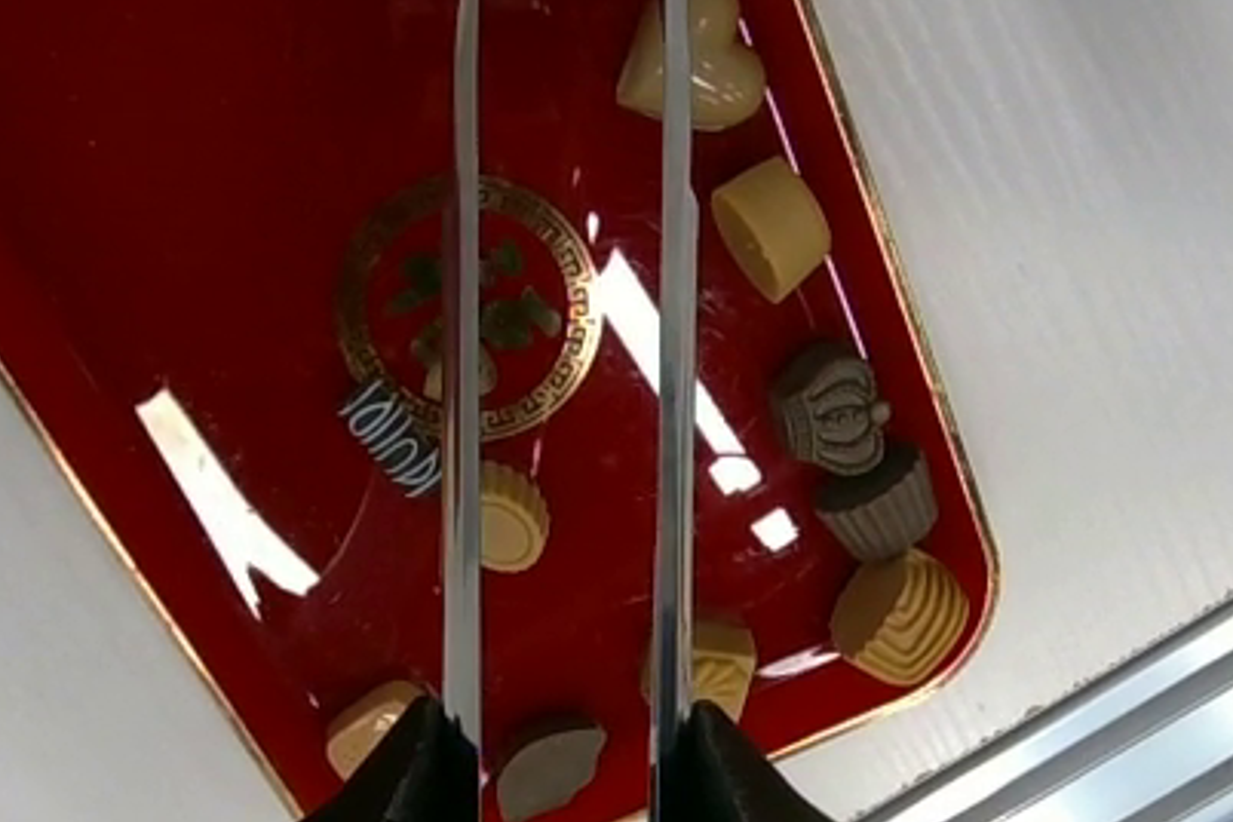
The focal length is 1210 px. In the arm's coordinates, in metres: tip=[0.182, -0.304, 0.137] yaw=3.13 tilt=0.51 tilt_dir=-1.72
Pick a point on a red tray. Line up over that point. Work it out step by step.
Red tray: at (142, 108)
Going straight down, the gripper lands at: (526, 472)
Gap right in the image: about -0.074 m
Gap up in the image: about 0.074 m
Image right, in the arm's axes = (cos(yaw), sin(yaw)) = (cos(3.13), sin(3.13)) = (-1.000, 0.012)
Image up, in the arm's axes = (-sin(yaw), cos(yaw)) = (-0.012, -1.000)
Move = gap right * image right + gap up * image up = -0.074 * (-1.000, 0.012) + 0.074 * (-0.012, -1.000) = (0.073, -0.075) m
Goal = tip + move = (0.182, -0.304) + (0.073, -0.075) = (0.255, -0.379) m
Length of the move = sqrt(0.073^2 + (-0.075)^2) = 0.105 m
Lined up to begin with (within 0.02 m)? 0.105 >= 0.02, so no
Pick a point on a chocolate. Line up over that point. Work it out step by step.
Chocolate: at (878, 513)
Going straight down, the gripper lands at: (526, 472)
Gap right in the image: about 0.074 m
Gap up in the image: about -0.006 m
Image right, in the arm's axes = (cos(yaw), sin(yaw)) = (cos(3.13), sin(3.13)) = (-1.000, 0.012)
Image up, in the arm's axes = (-sin(yaw), cos(yaw)) = (-0.012, -1.000)
Move = gap right * image right + gap up * image up = 0.074 * (-1.000, 0.012) + (-0.006) * (-0.012, -1.000) = (-0.074, 0.007) m
Goal = tip + move = (0.182, -0.304) + (-0.074, 0.007) = (0.108, -0.297) m
Length of the move = sqrt((-0.074)^2 + 0.007^2) = 0.074 m
Lined up to begin with (within 0.02 m)? 0.074 >= 0.02, so no
